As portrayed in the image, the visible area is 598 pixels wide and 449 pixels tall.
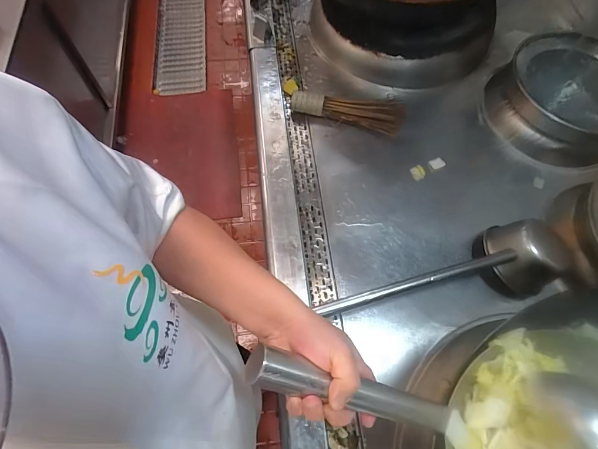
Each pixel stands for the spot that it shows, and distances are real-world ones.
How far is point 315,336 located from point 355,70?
853 mm

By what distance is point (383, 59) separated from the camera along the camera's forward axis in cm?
90.7

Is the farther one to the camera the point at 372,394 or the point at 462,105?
the point at 462,105

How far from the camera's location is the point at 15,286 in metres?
0.16

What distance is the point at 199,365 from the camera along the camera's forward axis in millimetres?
279

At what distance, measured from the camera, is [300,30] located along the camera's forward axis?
109.0cm

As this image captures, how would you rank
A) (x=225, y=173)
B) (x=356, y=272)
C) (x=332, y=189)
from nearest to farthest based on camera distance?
1. (x=356, y=272)
2. (x=332, y=189)
3. (x=225, y=173)

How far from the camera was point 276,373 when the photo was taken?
294 millimetres

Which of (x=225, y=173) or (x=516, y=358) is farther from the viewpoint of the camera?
(x=225, y=173)

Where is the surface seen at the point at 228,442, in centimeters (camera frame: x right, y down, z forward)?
(-6.6, 20.2, 30.9)

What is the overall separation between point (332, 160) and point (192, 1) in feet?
6.90

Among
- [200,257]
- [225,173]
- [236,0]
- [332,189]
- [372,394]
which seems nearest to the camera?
[372,394]

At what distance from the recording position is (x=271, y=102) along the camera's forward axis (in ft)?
2.79

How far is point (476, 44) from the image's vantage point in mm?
901

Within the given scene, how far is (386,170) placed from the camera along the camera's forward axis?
2.718 ft

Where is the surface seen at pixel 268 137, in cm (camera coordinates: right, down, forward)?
(-7.2, -20.6, 78.9)

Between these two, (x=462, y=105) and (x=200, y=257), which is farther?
(x=462, y=105)

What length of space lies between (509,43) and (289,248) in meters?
0.93

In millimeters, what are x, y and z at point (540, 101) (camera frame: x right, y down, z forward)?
(604, -307, 832)

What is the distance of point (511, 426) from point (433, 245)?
0.43m

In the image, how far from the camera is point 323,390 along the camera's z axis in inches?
12.18

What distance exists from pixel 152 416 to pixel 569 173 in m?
1.00

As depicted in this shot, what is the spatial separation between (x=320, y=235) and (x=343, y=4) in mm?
572
